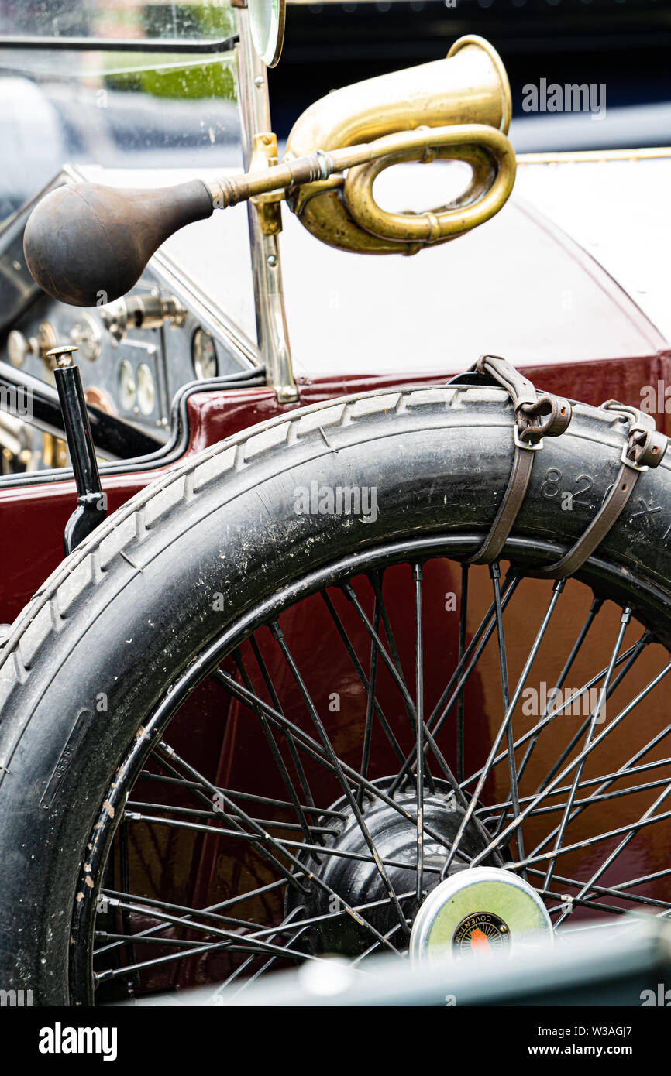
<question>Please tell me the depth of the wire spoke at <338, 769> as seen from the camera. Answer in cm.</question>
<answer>That's 128 cm.</answer>
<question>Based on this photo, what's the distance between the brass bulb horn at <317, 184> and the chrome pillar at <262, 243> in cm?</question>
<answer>Looks like 9 cm.</answer>
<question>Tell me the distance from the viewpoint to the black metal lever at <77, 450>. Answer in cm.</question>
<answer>Somewhere near 128 cm.</answer>
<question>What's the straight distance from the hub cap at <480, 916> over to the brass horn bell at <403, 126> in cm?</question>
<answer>I get 62 cm.</answer>
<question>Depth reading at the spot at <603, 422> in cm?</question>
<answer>The depth is 128 cm.</answer>
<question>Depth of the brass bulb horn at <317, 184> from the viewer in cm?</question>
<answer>The camera is 133 cm from the brass bulb horn at <317, 184>.</answer>
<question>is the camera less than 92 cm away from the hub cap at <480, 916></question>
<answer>no</answer>
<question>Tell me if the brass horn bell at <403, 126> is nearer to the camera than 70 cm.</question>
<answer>no</answer>
